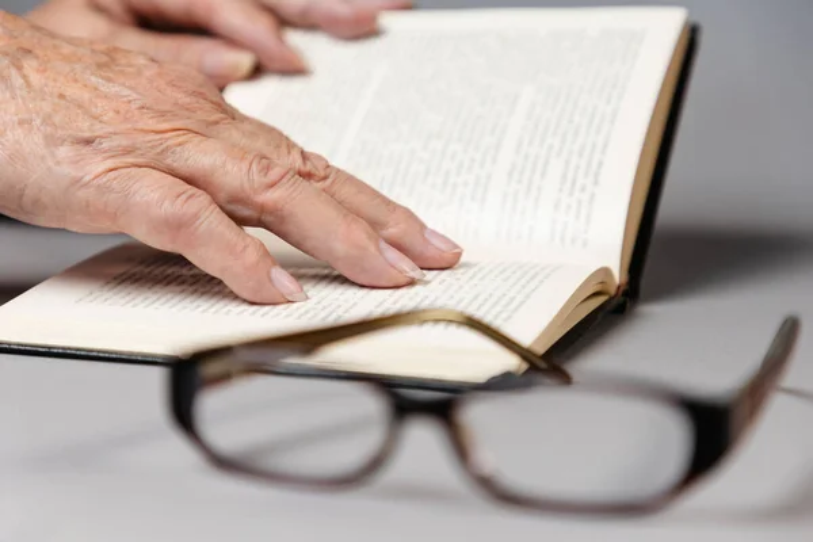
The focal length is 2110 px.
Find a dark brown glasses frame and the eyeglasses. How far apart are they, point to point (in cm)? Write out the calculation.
Dark brown glasses frame: at (441, 408), depth ≈ 48.3 cm
Eyeglasses: at (480, 424), depth ≈ 48.4 cm
Difference in the image plane ≈ 1.0 cm
Depth difference = 48.4 − 48.3 = 0.1 cm
Straight-line distance = √(difference in the image plane² + depth difference²) = √(1.0² + 0.1²) = 1.0 cm
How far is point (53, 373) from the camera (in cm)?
59.5
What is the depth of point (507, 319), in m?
0.59
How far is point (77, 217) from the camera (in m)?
0.64
